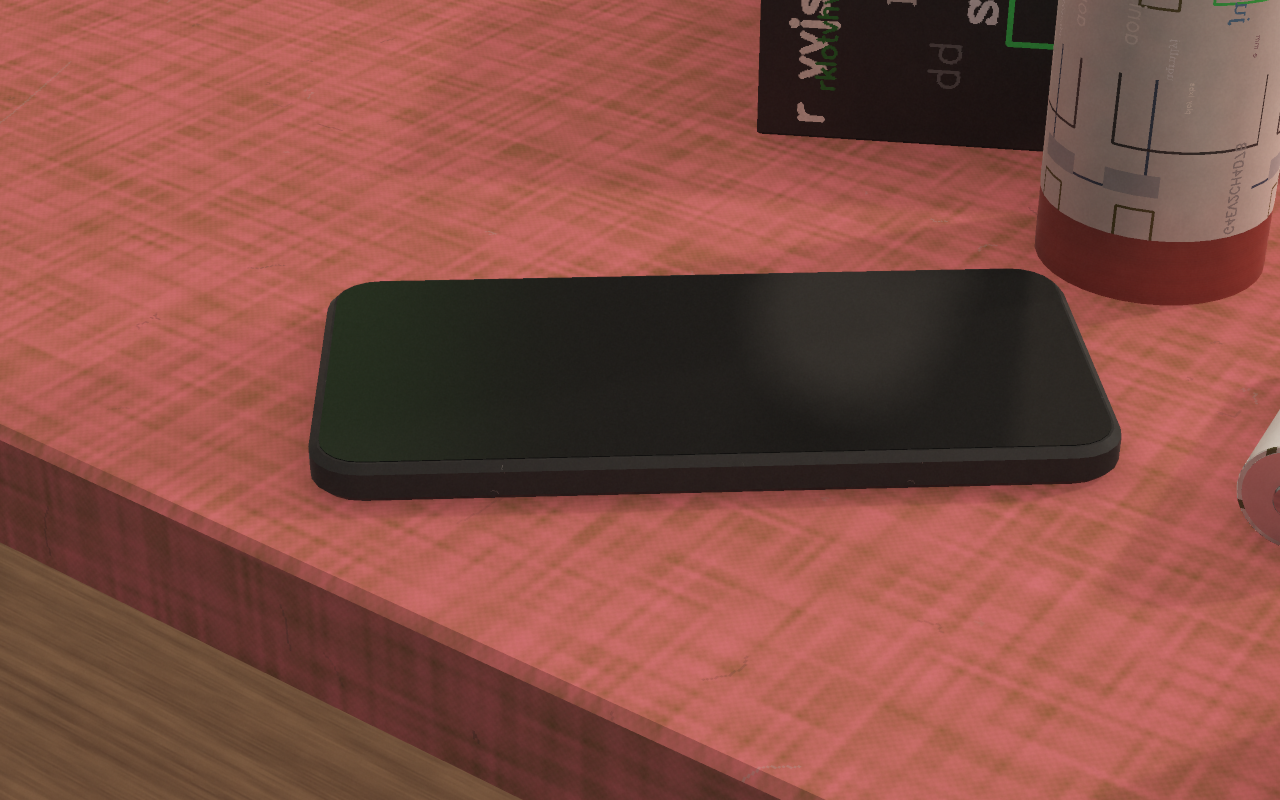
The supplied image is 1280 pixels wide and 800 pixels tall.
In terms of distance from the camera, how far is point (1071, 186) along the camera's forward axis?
490 millimetres

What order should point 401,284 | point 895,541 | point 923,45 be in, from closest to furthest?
point 895,541
point 401,284
point 923,45

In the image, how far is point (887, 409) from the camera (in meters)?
0.44

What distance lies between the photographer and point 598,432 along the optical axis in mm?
432

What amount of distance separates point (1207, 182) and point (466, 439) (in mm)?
163

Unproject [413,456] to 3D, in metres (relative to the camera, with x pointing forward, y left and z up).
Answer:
(0.425, 0.041, -0.010)

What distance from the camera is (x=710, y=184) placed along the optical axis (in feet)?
1.77

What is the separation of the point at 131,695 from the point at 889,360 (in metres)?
1.38

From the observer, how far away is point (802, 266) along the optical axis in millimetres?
506

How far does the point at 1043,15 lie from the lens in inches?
21.17

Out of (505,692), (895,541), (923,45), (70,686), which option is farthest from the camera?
(70,686)

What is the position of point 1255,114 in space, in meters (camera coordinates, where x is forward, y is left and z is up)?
(0.472, -0.125, 0.058)

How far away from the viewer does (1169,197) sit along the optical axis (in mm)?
478

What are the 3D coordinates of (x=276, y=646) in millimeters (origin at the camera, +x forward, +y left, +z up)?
(423, 66, -45)

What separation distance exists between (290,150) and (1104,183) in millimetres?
194

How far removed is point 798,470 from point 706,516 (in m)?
0.02

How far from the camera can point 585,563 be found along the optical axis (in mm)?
410

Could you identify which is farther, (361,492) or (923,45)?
(923,45)

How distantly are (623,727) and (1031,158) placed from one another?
230 mm

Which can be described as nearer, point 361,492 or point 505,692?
point 505,692

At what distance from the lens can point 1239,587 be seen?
1.326ft

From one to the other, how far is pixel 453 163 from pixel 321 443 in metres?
0.14

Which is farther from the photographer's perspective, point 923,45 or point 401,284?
point 923,45
